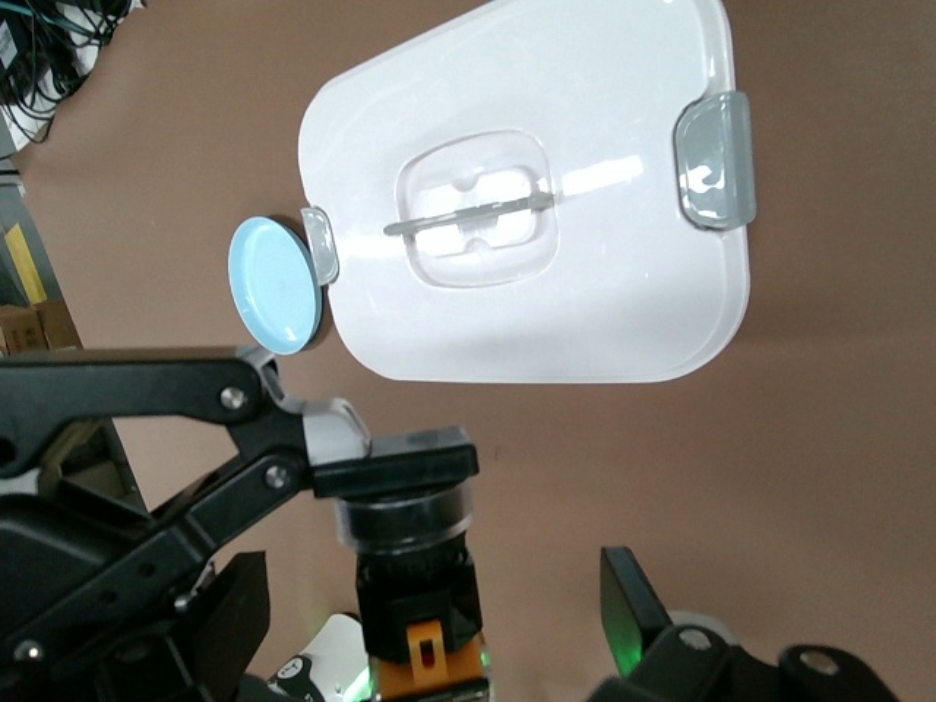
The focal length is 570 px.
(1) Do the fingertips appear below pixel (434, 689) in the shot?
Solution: No.
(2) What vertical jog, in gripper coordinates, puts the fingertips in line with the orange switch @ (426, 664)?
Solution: Move the gripper 9 cm down.
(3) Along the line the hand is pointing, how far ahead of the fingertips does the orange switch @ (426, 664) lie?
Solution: The orange switch @ (426, 664): 7 cm.
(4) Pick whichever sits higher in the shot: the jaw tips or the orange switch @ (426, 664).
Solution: The jaw tips are higher in the shot.
